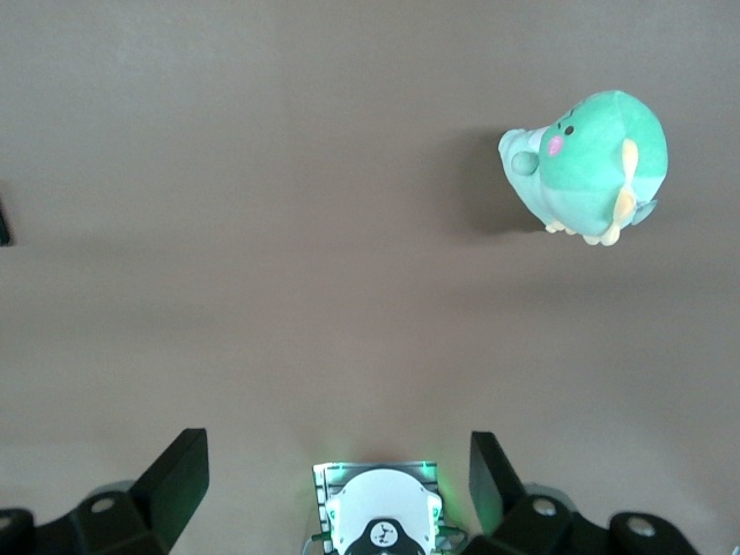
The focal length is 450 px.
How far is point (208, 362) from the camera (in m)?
0.648
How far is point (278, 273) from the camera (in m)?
0.597
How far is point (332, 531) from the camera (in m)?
0.679
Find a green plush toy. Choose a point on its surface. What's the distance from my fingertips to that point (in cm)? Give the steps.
Where the fingertips would meet: pixel (343, 442), depth ≈ 16.4 cm
Green plush toy: pixel (586, 172), depth ≈ 37.6 cm
Ahead = object depth - fingertip depth = 37.6 - 16.4 = 21.2 cm
Right of the fingertips ≈ 19.2 cm
Down from the fingertips ≈ -15.0 cm
Total distance = √(ahead² + right² + down²) = √(21.2² + 19.2² + (-15.0)²) = 32.3 cm
